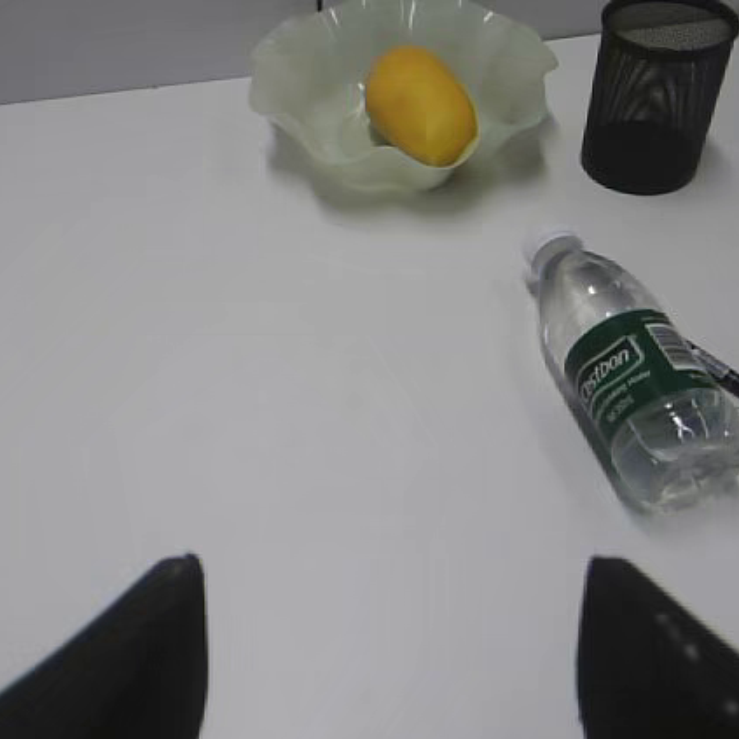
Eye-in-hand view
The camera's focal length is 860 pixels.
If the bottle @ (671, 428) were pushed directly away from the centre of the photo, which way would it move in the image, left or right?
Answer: right
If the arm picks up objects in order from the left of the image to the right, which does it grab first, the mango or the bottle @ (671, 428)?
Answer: the mango
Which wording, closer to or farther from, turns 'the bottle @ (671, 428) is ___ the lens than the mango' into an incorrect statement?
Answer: farther from
